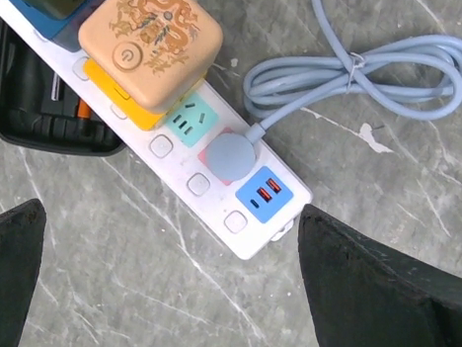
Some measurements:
If we keep only the pixel columns to the left of the white power strip's center, is the beige cube socket's center kept?
[A] yes [B] no
A
If a card slides sideways across the lens and the beige cube socket is still visible after the white power strip is hidden, which side did the card come from, left or right?
[A] left [B] right
B
Suppose the image is mirrored top-to-bottom; is the beige cube socket then positioned higher in it than the white power strip?
[A] no [B] yes
A
